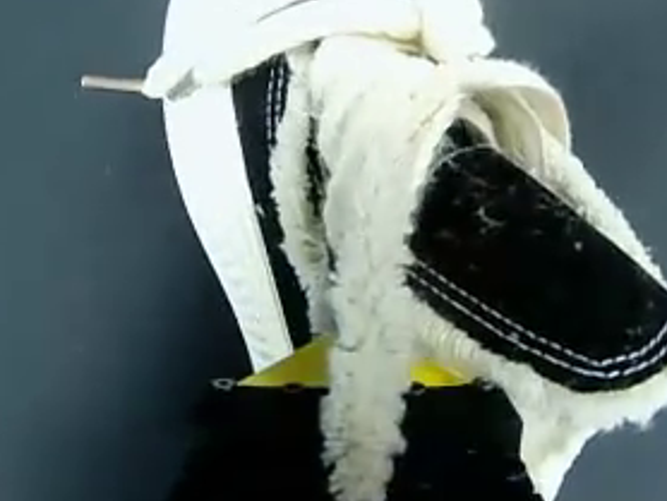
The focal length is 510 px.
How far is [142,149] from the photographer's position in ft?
0.710

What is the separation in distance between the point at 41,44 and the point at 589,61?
0.288m

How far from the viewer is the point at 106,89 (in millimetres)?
218

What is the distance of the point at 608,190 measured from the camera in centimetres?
21.9

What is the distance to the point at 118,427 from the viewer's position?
0.207 metres

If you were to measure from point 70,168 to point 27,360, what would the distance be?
3.75 inches

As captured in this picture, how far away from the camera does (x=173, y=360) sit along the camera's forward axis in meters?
0.210

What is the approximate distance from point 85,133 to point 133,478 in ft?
0.534

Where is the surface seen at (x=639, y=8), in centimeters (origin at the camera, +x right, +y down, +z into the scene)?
(17.6, -13.1, 22.7)

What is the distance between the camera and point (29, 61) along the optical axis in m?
0.219

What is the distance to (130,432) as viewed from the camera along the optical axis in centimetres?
20.7

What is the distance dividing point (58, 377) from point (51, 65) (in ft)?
0.504

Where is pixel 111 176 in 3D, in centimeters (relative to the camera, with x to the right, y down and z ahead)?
(-10.2, -3.1, 21.5)

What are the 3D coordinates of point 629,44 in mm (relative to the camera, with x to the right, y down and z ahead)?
(162, -106, 225)

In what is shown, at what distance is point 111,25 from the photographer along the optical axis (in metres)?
0.221

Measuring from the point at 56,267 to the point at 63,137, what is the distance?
62 mm

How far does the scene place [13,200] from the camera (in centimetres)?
21.3

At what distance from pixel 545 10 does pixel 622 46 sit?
0.049 meters
